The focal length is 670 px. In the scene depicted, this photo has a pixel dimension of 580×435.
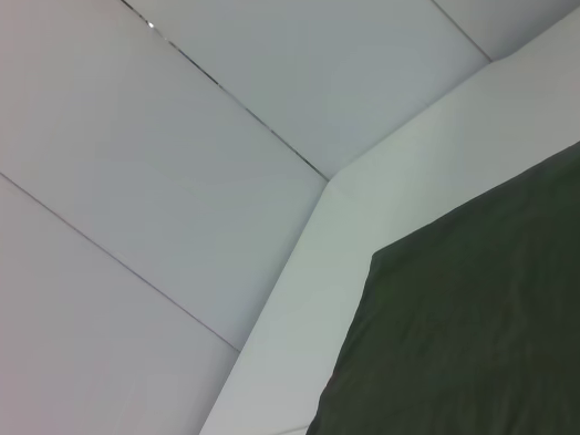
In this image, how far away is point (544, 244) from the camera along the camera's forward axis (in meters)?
0.58

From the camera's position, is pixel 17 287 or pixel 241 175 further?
pixel 241 175

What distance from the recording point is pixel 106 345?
0.96 meters

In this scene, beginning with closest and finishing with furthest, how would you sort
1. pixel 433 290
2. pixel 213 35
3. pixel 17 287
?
pixel 433 290
pixel 17 287
pixel 213 35

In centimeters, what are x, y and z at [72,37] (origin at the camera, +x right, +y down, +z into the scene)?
(-33.6, -28.0, 104.7)

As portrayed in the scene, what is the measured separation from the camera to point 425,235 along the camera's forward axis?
79.3cm

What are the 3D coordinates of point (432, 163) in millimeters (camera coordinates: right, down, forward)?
(197, -75, 930)

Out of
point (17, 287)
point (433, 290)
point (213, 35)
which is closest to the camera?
point (433, 290)

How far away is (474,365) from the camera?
54.8 centimetres

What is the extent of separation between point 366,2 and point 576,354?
2.213 feet

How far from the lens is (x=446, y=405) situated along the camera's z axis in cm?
54.1

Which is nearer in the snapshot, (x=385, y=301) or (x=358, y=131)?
(x=385, y=301)

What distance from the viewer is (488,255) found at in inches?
25.54

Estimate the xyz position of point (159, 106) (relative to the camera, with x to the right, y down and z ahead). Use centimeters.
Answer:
(-21.4, -18.2, 110.5)

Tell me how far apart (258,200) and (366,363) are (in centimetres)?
53.0

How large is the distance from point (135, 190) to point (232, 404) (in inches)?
14.18

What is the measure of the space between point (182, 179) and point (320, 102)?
272mm

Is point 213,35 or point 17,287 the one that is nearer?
point 17,287

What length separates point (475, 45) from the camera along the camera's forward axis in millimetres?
1000

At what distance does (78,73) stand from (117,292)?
1.128ft

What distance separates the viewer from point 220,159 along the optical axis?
115.0cm

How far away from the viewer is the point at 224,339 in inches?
41.92

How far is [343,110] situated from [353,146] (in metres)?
0.08
